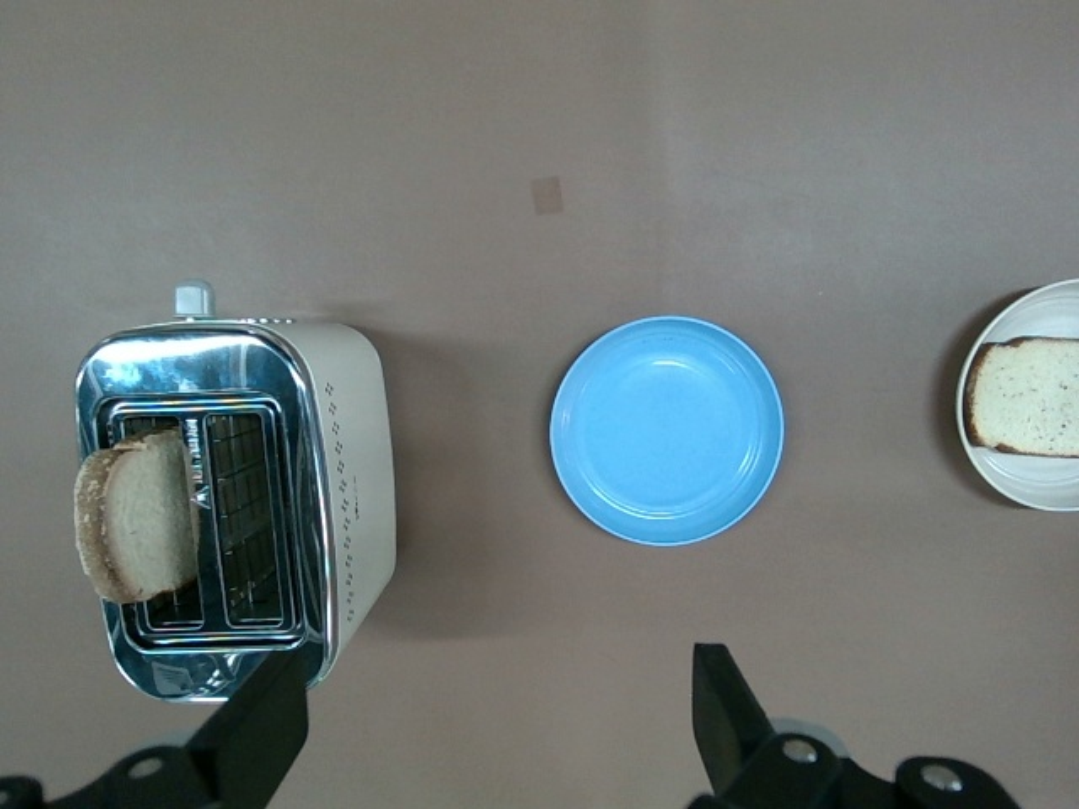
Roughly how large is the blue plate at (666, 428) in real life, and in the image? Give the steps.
Real span ≈ 20.2 cm
Edges: (548, 431), (784, 431)
Span in pixels = 784 - 548 = 236 px
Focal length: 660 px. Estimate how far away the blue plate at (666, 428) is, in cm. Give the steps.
Distance = focal length * real span / span in pixels = 660 * 20.2 / 236 = 56.5 cm
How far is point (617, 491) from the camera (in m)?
0.58
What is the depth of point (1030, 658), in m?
0.61
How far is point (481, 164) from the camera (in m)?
0.55
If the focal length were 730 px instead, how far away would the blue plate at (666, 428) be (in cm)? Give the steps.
Distance = focal length * real span / span in pixels = 730 * 20.2 / 236 = 62.5 cm
